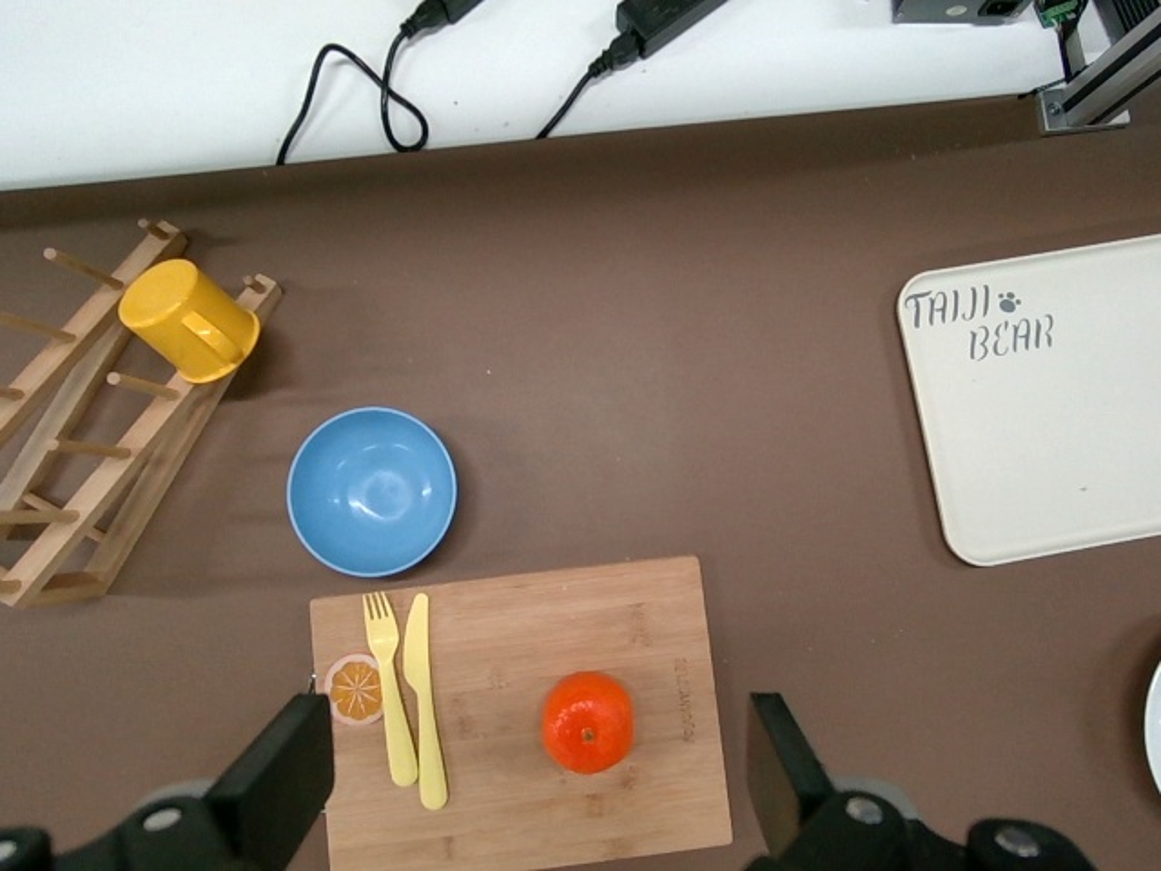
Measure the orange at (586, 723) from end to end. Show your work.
Real size ≈ 7.3 cm
Opposite edges: (586, 672), (586, 773)
Apparent size = 773 - 672 = 101 px
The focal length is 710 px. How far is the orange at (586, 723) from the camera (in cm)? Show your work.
Depth = focal length * real size / apparent size = 710 * 7.3 / 101 = 51.3 cm
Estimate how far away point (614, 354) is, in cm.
62.7
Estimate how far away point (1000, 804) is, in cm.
59.2
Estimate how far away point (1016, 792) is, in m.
0.594
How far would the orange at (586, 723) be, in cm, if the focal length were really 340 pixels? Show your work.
Depth = focal length * real size / apparent size = 340 * 7.3 / 101 = 24.6 cm
